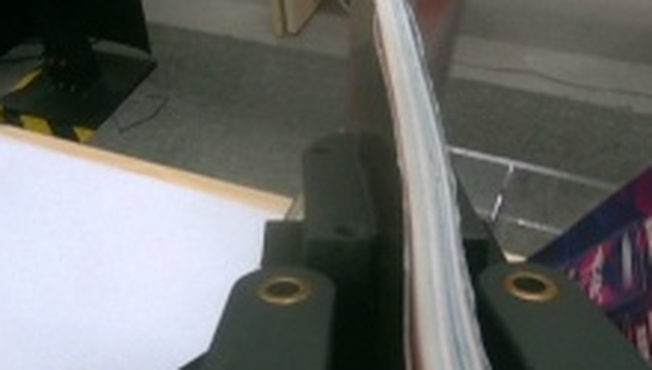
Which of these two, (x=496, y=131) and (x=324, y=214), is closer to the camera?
(x=324, y=214)

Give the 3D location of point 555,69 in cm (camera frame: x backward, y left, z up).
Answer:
(-162.7, -58.0, 29.4)

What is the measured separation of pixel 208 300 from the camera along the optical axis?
0.434m

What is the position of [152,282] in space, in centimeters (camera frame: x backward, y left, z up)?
(-44.6, 12.0, -6.7)

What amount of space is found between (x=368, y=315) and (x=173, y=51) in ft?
5.877

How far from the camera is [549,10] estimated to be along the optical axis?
1.820m

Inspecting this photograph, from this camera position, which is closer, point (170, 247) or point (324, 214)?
point (324, 214)

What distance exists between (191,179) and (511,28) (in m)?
1.457

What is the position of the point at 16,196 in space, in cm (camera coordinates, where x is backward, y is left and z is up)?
(-51.0, 24.9, -0.9)

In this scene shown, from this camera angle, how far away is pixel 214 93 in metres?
1.626

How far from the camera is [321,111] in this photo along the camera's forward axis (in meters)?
1.560

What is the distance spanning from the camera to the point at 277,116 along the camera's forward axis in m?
1.550

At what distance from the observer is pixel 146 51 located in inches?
63.15

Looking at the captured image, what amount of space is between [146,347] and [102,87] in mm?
1357

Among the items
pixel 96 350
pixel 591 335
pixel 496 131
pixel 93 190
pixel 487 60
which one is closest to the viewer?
pixel 591 335

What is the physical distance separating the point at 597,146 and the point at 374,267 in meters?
1.473

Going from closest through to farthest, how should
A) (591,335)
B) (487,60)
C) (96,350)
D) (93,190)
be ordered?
(591,335) → (96,350) → (93,190) → (487,60)

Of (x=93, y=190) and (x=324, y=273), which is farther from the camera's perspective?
(x=93, y=190)

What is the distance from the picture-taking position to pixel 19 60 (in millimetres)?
1676

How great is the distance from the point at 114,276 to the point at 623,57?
155.1 cm

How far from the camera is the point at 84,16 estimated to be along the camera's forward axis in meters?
1.527

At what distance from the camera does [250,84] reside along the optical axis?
5.398ft
